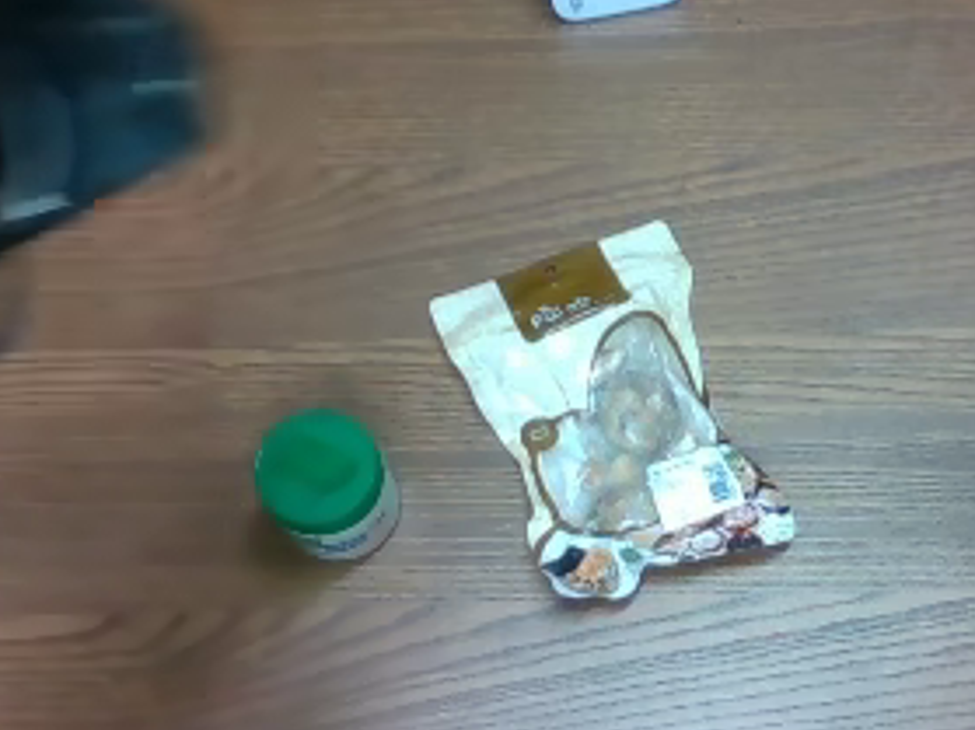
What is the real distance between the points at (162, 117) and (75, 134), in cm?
2.5
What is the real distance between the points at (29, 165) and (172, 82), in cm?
6.0
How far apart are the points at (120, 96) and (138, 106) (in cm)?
0.6
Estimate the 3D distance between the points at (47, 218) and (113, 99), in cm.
4.1
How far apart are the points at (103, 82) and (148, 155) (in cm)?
2.4
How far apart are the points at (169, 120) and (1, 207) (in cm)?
6.2
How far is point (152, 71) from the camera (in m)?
0.480
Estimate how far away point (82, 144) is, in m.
0.466
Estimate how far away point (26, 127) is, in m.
0.435
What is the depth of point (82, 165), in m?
0.467
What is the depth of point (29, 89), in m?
0.447
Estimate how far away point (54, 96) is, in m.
0.461
